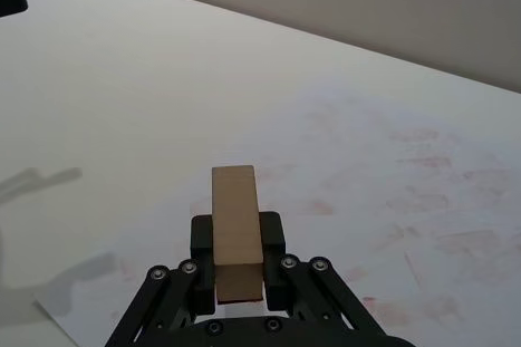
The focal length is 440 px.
width of the stamp near (237,224)? 19 millimetres.
the stamp near (237,224) vs the paper near (404,182), which is further away The paper.
length the stamp near (237,224) please 52 millimetres.
Quick check: how far is the stamp near (237,224) from the paper near (404,182)? 185 millimetres.
